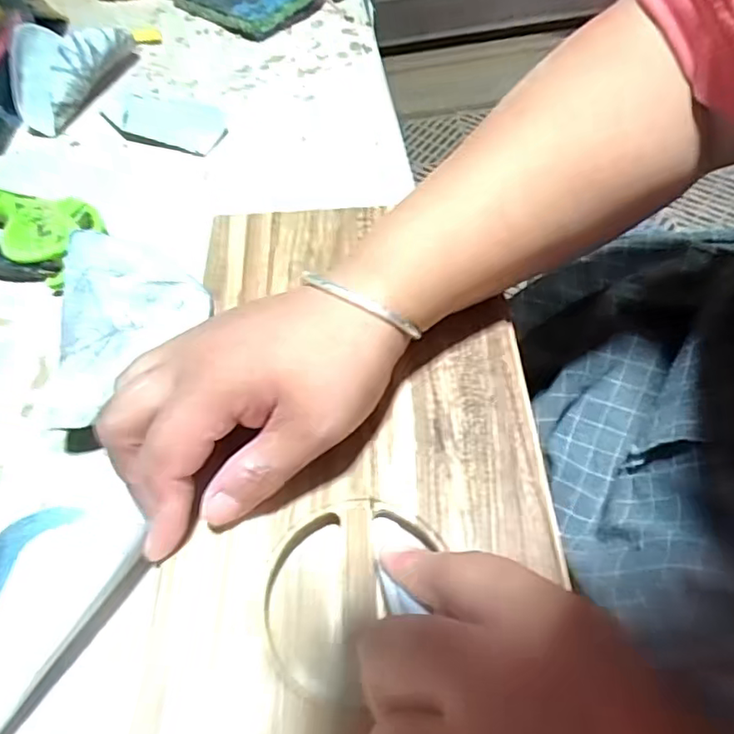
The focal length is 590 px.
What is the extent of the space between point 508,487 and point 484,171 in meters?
0.13

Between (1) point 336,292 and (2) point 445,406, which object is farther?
(2) point 445,406

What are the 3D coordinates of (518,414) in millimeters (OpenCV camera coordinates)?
(67, 21, 260)

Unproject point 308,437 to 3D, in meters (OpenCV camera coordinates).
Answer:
(-0.021, 0.026, 0.214)

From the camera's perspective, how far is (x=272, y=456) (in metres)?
0.22

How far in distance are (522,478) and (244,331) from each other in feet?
0.42

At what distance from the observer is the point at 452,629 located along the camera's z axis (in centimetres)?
16.3

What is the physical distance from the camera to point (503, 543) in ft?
0.76

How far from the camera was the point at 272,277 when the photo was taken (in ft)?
1.03

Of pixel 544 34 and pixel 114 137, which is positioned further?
pixel 544 34

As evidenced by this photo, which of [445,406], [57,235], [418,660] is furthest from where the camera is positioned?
[57,235]

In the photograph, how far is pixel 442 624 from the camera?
16.6 centimetres

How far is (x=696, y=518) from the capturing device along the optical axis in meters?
0.28

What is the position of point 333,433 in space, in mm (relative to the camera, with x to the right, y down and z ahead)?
(-13, 25, 218)

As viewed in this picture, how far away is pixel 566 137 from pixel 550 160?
1.1cm

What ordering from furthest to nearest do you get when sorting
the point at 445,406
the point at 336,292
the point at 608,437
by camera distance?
the point at 608,437 → the point at 445,406 → the point at 336,292

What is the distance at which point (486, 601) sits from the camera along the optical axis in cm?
16.8

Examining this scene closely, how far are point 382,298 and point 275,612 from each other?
12.9 cm

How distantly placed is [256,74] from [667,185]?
326 millimetres

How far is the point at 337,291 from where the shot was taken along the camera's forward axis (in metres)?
0.23

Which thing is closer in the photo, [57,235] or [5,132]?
[57,235]

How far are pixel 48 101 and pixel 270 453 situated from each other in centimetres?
35.8

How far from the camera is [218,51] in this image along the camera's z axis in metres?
0.49
